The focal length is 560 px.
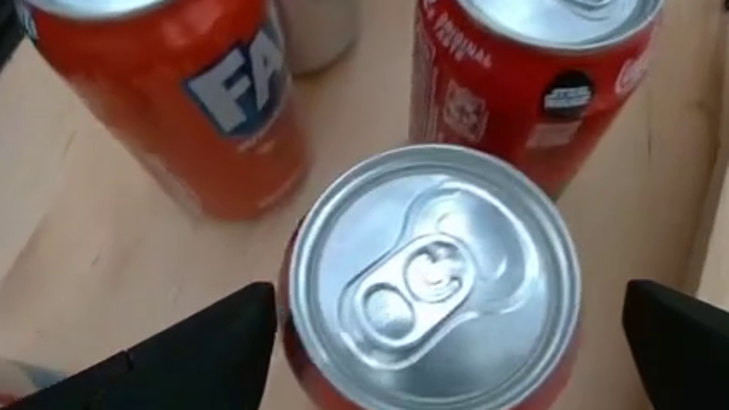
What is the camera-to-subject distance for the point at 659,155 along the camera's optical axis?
243 mm

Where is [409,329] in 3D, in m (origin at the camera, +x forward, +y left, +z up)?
(0.099, -0.008, -0.022)

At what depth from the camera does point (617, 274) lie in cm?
22.3

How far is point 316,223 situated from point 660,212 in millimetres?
185

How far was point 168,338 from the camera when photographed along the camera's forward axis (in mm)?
81

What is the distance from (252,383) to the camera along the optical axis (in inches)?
3.75

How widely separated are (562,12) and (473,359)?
0.274ft

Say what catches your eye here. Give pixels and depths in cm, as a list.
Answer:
- red can (429, 291): 10.1 cm

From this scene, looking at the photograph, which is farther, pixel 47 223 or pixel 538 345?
pixel 47 223

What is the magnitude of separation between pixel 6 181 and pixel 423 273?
227 mm

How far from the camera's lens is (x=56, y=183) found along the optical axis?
25.3 centimetres

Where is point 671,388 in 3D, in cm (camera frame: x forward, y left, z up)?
(8.7, -5.0, -3.0)

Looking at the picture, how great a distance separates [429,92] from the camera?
15.6 cm

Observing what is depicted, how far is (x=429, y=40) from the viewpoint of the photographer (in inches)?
5.61

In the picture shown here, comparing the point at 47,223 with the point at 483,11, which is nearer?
the point at 483,11

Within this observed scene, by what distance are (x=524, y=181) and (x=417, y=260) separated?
0.088 feet

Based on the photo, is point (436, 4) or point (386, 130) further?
point (386, 130)

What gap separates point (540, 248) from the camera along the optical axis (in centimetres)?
10.3
